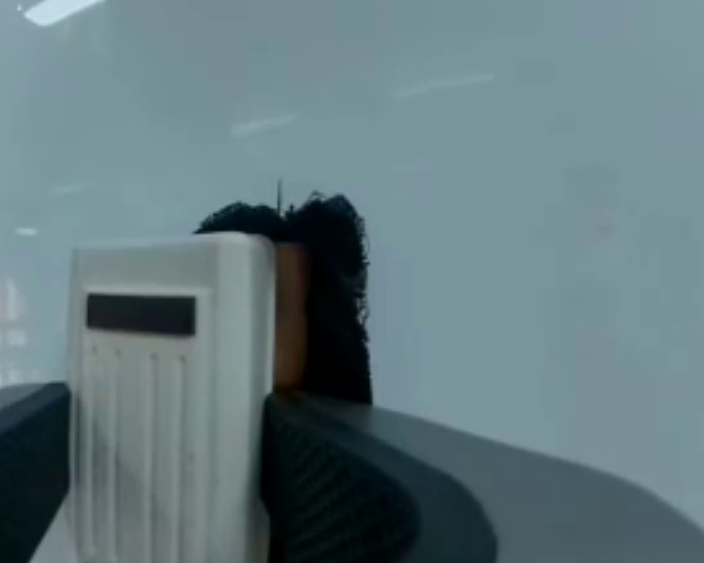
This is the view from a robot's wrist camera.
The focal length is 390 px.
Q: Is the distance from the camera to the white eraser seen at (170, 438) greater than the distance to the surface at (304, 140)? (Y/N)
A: N.
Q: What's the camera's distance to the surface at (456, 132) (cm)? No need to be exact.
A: Approximately 12 centimetres.
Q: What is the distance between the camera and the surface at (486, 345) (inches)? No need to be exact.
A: Approximately 5 inches.
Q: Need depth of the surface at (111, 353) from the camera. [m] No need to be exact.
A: Approximately 0.08 metres.
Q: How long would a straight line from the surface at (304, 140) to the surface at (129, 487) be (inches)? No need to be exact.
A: Approximately 4 inches.
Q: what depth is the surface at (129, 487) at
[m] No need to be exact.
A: Approximately 0.08 metres.
